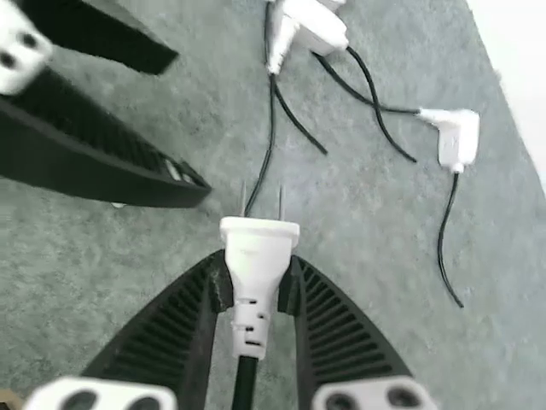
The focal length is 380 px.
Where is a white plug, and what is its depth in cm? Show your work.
Pixel: (257, 248)
Opposite edges: (247, 356), (260, 219)
Span in pixels = sqrt((260 - 247)**2 + (356 - 219)**2) = 138 px
Actual span ~ 4.1 cm
Depth = focal length * actual span / span in pixels = 380 * 4.1 / 138 = 11.3 cm
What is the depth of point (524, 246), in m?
0.423
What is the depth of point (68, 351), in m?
0.218
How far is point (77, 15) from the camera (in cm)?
12.4
